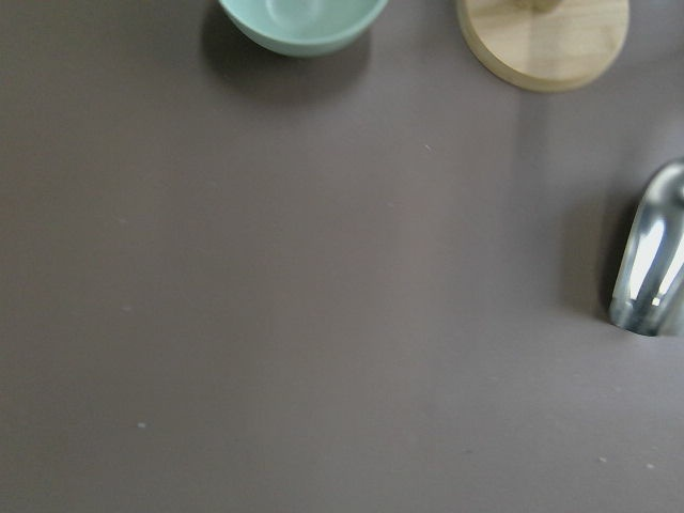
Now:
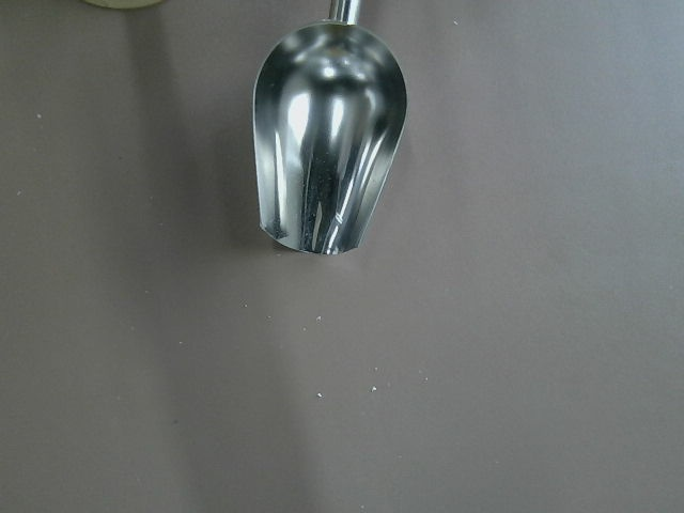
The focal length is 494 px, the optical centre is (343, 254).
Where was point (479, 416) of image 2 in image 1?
out of view
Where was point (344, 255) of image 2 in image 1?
[648, 340]
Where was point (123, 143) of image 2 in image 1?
[491, 191]
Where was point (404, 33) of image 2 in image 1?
out of view
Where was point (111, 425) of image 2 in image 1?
[412, 437]
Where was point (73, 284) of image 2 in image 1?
[415, 296]
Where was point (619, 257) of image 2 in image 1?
out of view
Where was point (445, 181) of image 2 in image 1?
out of view
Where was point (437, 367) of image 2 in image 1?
out of view
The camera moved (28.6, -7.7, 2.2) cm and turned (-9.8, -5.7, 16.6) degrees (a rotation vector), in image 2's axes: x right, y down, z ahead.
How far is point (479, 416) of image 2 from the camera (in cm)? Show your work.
In image 1: out of view, so can't triangulate
Depth by eye ~ 35.6 cm
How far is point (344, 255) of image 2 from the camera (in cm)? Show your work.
In image 1: (648, 340)
Lens distortion: small
With the camera's turn undone = (648, 340) rotated by (9.8, 5.7, -16.6) degrees = (721, 155)
Parallax in x = 721 - 344 = 377 px
Pixels from centre = 721 - 343 = 378 px
Depth = (focal length * move right - pixels from centre * move ahead) / parallax = (494 * 28.6 - 378 * 2.2) / 377 = (14128.4 - 831.6) / 377 = 13296.8 / 377 = 35.3 cm
